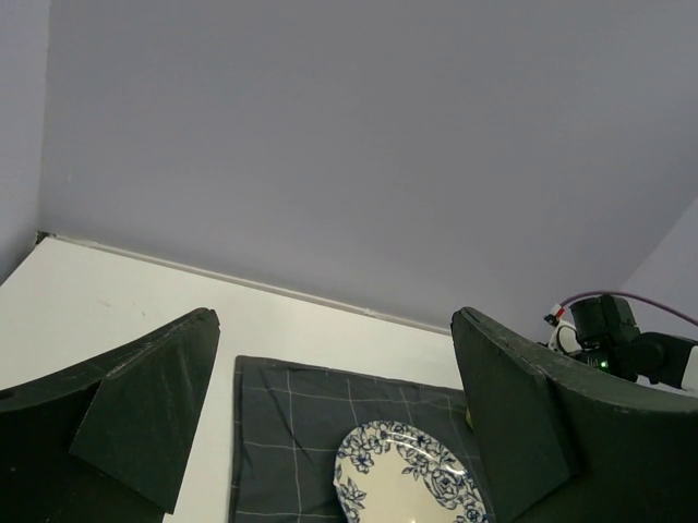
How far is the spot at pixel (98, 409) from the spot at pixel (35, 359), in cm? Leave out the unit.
54.1
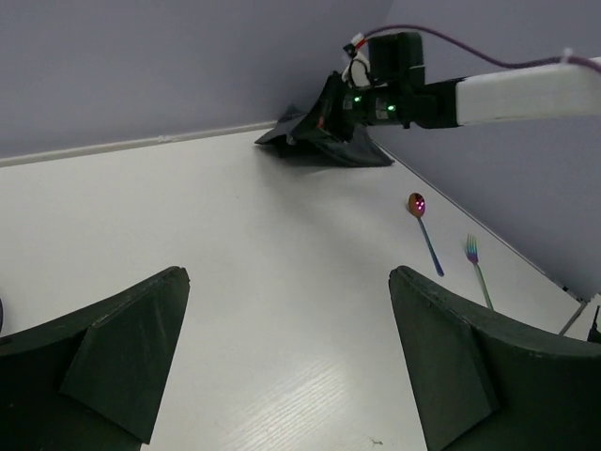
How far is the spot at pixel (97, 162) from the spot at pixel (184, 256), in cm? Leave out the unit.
26.3
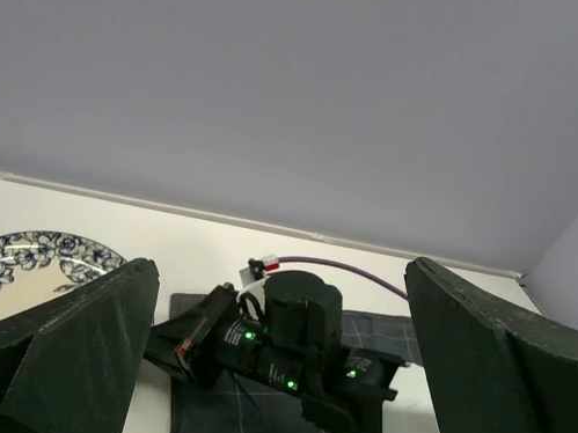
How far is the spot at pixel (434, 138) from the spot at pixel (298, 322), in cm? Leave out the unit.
51.9
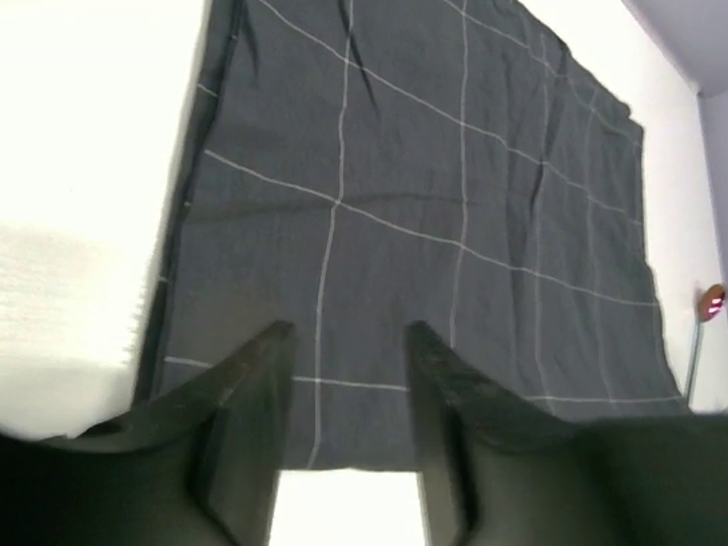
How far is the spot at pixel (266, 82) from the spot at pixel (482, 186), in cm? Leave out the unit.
17.2
